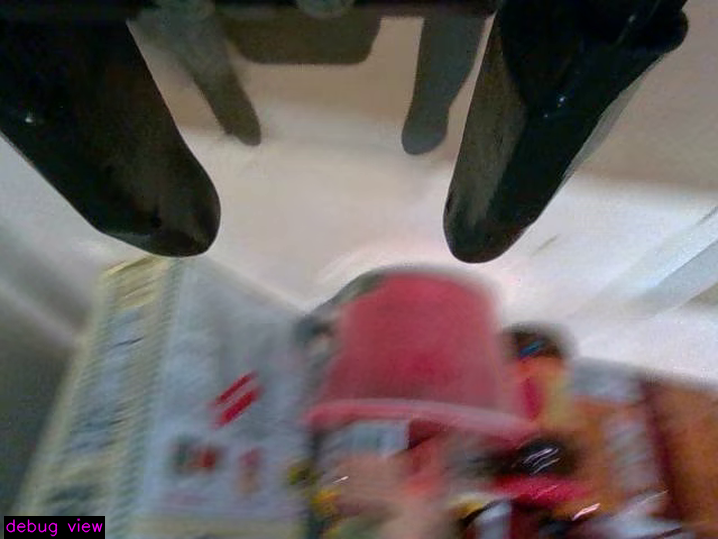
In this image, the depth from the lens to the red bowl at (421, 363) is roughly 22.6cm.
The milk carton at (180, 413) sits 23.0cm from the camera.
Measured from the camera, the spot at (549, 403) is 29.0cm away.
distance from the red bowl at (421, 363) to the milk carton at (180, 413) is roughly 12.5cm
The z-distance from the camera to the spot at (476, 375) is 22.9cm.
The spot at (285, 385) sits 30.1cm from the camera.
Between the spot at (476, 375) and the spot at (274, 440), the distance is 13.2cm.
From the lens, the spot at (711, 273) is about 23.1cm away.
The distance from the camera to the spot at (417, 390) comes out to 21.7cm.
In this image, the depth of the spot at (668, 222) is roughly 19.8cm.
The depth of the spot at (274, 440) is 27.8cm.
